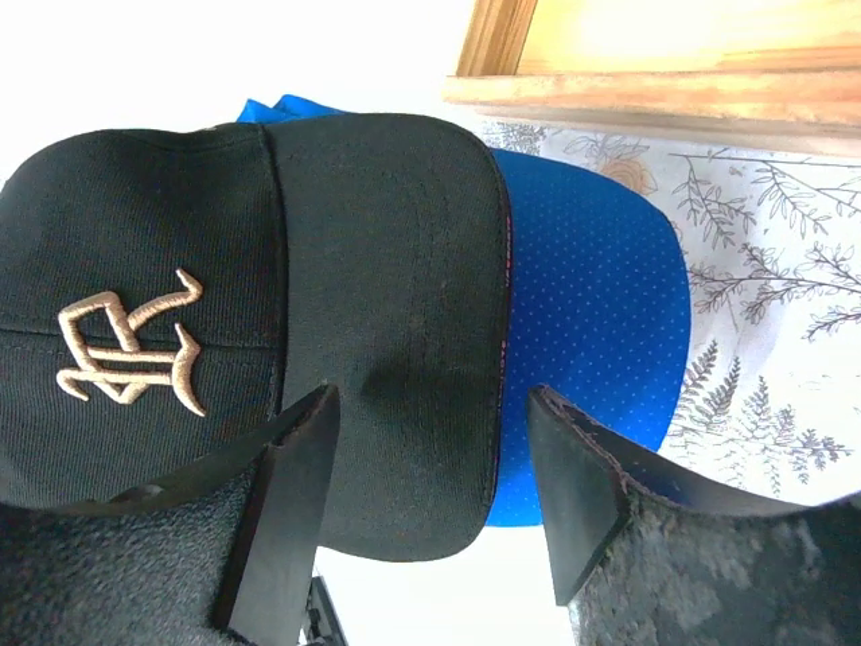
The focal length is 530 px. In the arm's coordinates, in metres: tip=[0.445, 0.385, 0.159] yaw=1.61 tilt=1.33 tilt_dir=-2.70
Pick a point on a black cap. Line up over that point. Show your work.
Black cap: pixel (198, 276)
Where the gripper would land: (450, 395)
Offset right in the image ≈ -0.048 m
Offset up in the image ≈ 0.039 m
Image right, in the arm's axes = (cos(yaw), sin(yaw)) = (cos(1.61), sin(1.61)) = (-0.039, 0.999)
Image up, in the arm's axes = (-sin(yaw), cos(yaw)) = (-0.999, -0.039)
Move = offset right × image right + offset up × image up = -0.048 × (-0.039, 0.999) + 0.039 × (-0.999, -0.039) = (-0.037, -0.049) m
Goal = tip + move = (0.445, 0.385) + (-0.037, -0.049) = (0.408, 0.336) m
Distance to move = √((-0.037)² + (-0.049)²) = 0.061 m
Lined up before the move (within 0.02 m)? 0.061 ≥ 0.02, so no
